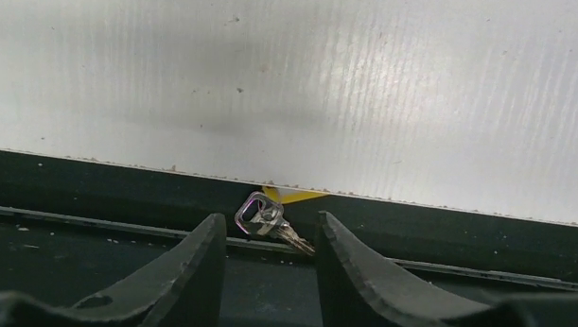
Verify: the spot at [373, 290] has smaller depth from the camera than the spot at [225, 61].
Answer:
Yep
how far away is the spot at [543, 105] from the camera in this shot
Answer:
It's 18.2 centimeters away.
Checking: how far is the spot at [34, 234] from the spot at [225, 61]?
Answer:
Best guess: 12.8 centimeters.
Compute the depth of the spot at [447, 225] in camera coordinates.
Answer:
Approximately 20.2 centimeters.
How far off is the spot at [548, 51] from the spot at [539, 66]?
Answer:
It comes to 0.7 centimeters.
